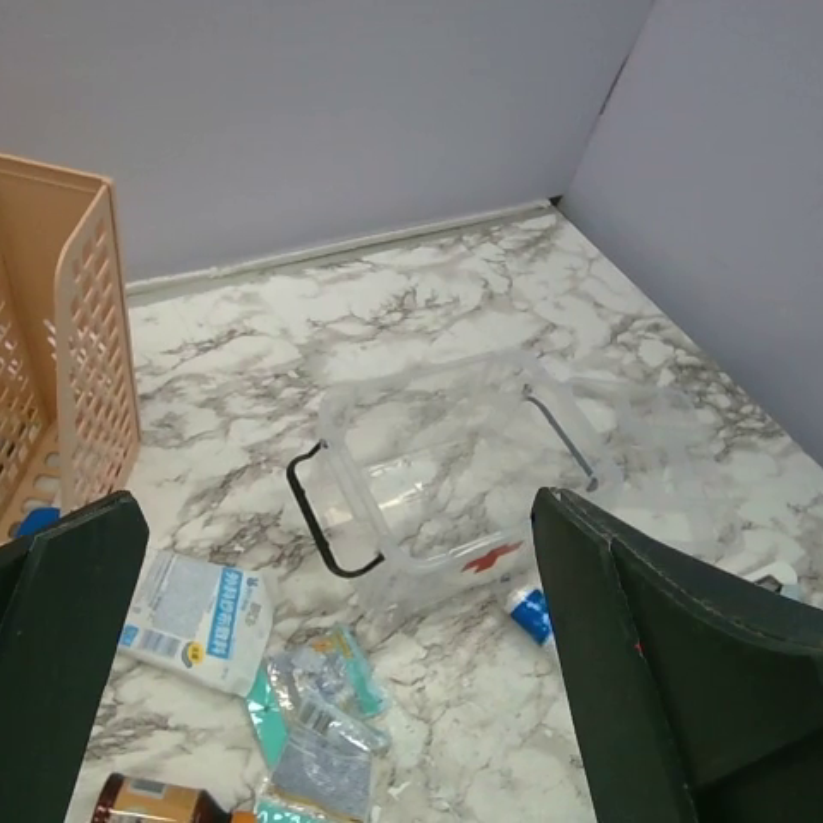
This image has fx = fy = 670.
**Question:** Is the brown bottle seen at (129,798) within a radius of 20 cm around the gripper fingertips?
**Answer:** no

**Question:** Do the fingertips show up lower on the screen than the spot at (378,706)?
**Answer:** no

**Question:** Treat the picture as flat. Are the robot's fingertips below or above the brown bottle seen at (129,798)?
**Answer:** above

